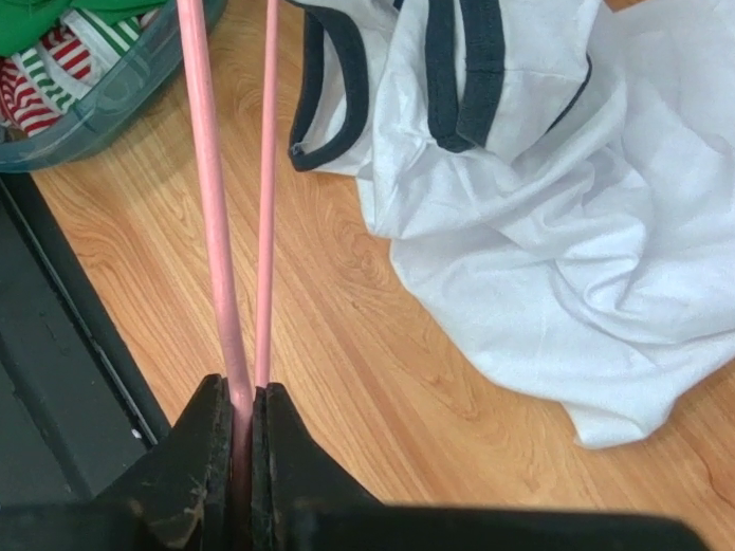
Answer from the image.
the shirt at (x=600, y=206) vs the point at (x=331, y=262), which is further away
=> the point at (x=331, y=262)
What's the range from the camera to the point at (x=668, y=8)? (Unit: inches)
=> roughly 17.0 in
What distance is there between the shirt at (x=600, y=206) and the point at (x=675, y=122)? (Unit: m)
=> roughly 0.060 m
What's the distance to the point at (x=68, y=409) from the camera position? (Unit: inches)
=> roughly 17.4 in
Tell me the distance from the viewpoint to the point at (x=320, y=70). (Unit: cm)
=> roughly 39.9 cm
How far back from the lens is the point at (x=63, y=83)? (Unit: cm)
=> roughly 46.0 cm
